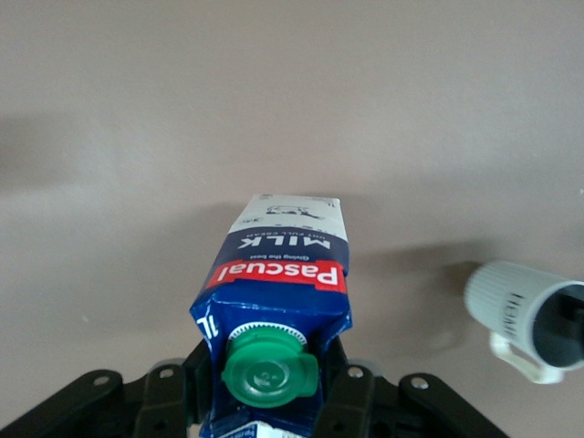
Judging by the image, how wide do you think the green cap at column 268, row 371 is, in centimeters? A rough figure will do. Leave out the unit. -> 3
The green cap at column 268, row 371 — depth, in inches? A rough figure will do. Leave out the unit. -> 5
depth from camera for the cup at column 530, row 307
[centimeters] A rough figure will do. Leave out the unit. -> 29
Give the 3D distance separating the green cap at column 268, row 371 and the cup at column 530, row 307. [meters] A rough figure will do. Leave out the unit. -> 0.26
